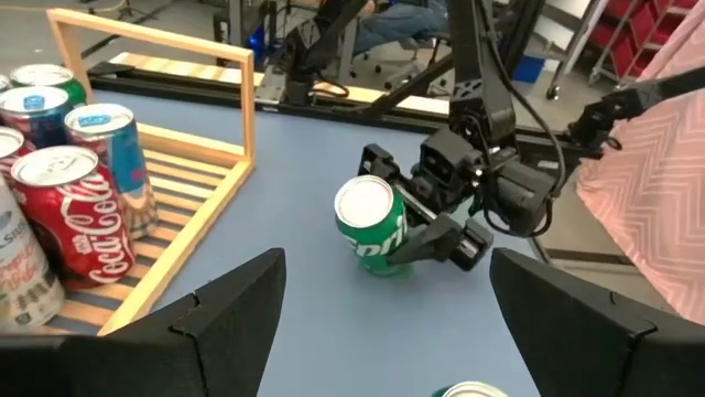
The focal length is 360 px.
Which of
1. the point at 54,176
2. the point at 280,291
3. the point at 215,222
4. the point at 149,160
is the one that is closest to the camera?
the point at 280,291

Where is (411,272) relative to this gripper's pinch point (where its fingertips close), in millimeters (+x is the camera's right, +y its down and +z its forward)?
(57, 66, 316)

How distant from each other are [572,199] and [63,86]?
7.606ft

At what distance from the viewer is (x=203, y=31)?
293.2 cm

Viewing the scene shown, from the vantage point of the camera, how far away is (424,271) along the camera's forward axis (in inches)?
16.95

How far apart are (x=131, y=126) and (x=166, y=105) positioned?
12.96 inches

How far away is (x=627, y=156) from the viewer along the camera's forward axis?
1.772m

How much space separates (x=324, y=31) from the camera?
22.62 inches

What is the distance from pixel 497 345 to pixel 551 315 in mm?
332

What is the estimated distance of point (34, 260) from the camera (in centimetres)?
27.6

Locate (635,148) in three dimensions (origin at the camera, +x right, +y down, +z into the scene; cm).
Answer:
(136.8, -26.0, 172.4)

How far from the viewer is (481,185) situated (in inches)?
16.14

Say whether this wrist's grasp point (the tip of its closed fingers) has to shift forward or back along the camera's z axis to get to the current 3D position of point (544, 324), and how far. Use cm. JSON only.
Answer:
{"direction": "back", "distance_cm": 2.9}

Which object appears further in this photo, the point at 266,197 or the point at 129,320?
the point at 266,197

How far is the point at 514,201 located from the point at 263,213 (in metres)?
0.306

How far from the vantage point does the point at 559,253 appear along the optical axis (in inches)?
65.84

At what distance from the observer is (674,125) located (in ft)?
5.057

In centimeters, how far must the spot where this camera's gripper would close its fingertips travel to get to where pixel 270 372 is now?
25.2

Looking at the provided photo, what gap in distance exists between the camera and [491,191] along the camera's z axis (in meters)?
0.415

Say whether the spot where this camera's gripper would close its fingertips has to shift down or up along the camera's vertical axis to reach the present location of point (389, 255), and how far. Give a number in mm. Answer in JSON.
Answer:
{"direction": "down", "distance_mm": 36}

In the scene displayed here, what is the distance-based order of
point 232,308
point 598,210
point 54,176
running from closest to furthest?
point 232,308 → point 54,176 → point 598,210

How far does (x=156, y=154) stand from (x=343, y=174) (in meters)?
0.269

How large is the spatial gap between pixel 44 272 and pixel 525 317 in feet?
1.174

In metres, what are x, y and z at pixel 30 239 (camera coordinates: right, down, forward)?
(-0.249, 0.029, 0.269)

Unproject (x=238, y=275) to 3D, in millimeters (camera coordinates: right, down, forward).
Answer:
(-28, 17, 84)

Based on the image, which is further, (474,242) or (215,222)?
(215,222)

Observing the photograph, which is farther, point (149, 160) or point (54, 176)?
point (149, 160)
